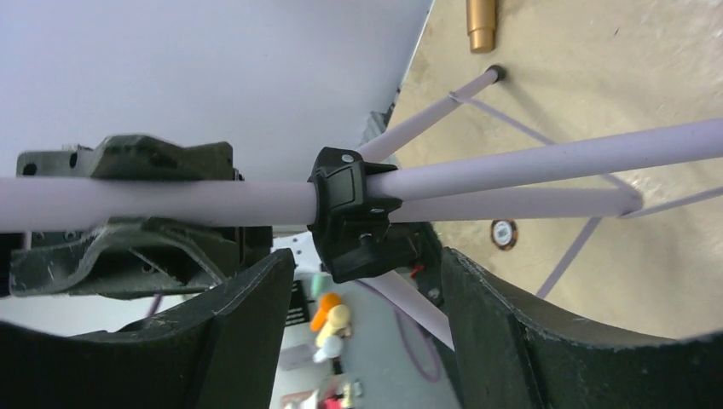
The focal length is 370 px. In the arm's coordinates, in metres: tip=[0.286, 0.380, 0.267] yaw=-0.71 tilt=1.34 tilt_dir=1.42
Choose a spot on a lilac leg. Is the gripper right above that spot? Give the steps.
Lilac leg: pixel (689, 142)
Where the gripper would land: (702, 271)
Offset right in the image ≈ 0.072 m, ignoring height (the point only appears left of the landing spot because of the viewpoint)
Offset up in the image ≈ 0.045 m
Image right, in the arm's axes = (cos(yaw), sin(yaw)) = (cos(-0.71), sin(-0.71)) = (0.758, -0.652)
Image up, in the arm's axes = (-sin(yaw), cos(yaw)) = (0.652, 0.758)
Move = offset right × image right + offset up × image up = 0.072 × (0.758, -0.652) + 0.045 × (0.652, 0.758) = (0.084, -0.013) m
Target = tip + move = (0.286, 0.380) + (0.084, -0.013) = (0.370, 0.367) m
Length of the move = √(0.084² + (-0.013)²) = 0.085 m
Lined up (within 0.02 m)? 0.085 ≥ 0.02, so no
